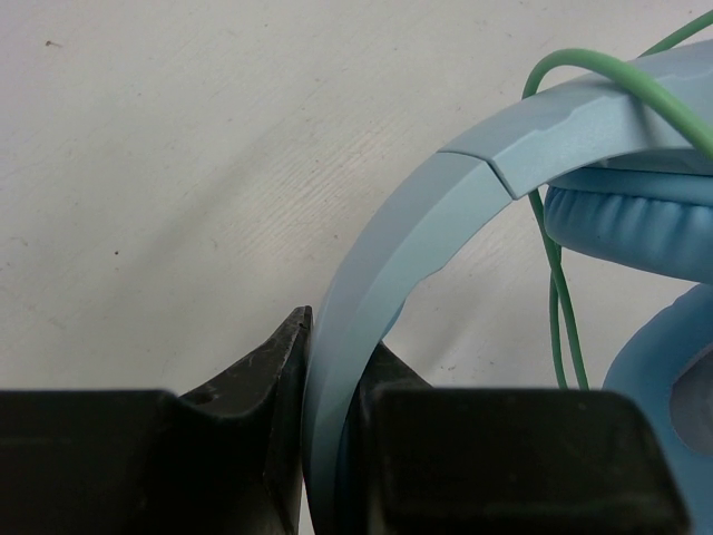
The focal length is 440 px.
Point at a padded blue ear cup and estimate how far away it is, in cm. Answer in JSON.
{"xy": [647, 222], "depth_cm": 9.4}
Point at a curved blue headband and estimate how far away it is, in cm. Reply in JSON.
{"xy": [580, 123], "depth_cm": 7.8}
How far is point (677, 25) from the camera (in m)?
0.377
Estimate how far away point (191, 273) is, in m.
0.314
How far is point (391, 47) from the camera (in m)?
0.339
